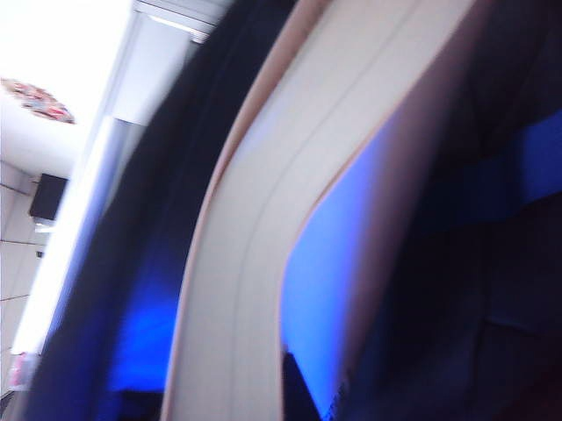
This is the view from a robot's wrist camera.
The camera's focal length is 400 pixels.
[request] Looking from the camera, how much further away is the surface at x=1, y=181 than the surface at x=71, y=235 in inches?
[reply] The surface at x=1, y=181 is 111.3 inches farther back.
[request] Need the camera-distance difference: the surface at x=21, y=74 minus the surface at x=67, y=25. I need it in inches.
[reply] About 15.8 inches further away.
[request] between the surface at x=118, y=108 and the surface at x=92, y=13 which is further from camera
[reply] The farther one is the surface at x=92, y=13.
[request] Range to the surface at x=198, y=23 in inches?
[reply] 26.9 inches, roughly.
